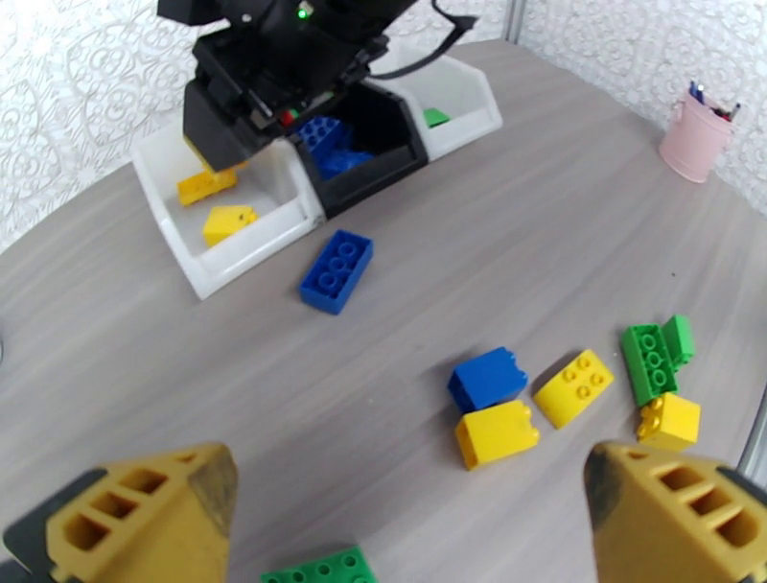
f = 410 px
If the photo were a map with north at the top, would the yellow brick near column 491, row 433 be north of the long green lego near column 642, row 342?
no
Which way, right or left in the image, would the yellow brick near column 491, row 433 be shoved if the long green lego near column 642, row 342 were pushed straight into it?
left
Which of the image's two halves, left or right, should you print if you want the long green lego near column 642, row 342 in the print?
right
